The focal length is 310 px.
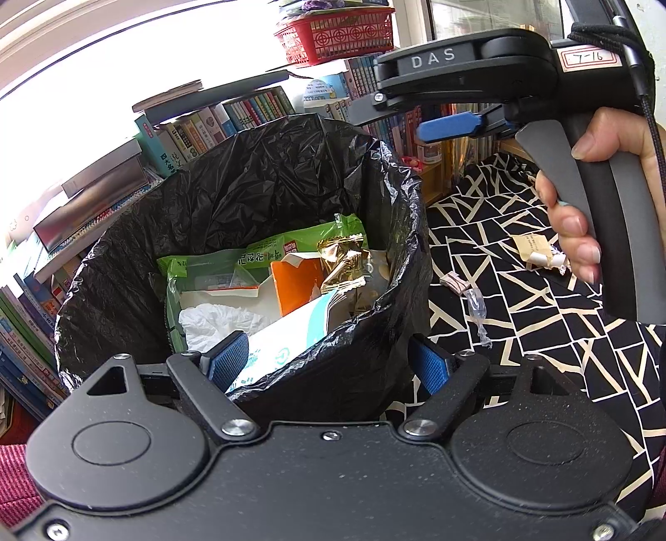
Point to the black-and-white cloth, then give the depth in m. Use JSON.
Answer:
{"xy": [520, 333], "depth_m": 0.342}

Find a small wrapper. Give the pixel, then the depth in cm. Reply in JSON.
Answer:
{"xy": [456, 285], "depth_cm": 42.1}

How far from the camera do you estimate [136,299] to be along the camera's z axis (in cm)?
26.4

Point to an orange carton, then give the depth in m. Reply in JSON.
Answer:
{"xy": [296, 287], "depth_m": 0.250}

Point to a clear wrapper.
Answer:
[479, 312]

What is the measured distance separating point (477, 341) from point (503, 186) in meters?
0.440

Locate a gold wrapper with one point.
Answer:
(338, 256)

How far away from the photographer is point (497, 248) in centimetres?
47.4

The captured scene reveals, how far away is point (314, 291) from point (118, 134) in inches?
17.92

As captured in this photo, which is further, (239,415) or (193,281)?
(193,281)

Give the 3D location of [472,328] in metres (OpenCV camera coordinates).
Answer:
(0.184, 0.083, 0.368)

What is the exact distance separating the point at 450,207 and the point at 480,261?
0.156 metres

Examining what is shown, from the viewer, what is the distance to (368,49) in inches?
17.93

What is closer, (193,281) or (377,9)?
(193,281)

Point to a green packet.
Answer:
(267, 254)

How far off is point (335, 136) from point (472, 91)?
18.0 cm

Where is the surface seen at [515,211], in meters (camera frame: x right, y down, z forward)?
(0.373, -0.107, 0.544)

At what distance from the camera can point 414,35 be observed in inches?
25.29

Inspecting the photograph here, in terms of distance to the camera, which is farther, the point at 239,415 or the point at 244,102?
the point at 244,102

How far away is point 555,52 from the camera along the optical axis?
8.2 cm

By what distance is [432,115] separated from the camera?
1.826ft

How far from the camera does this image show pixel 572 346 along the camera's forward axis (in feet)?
0.991

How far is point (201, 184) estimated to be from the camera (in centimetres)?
29.7
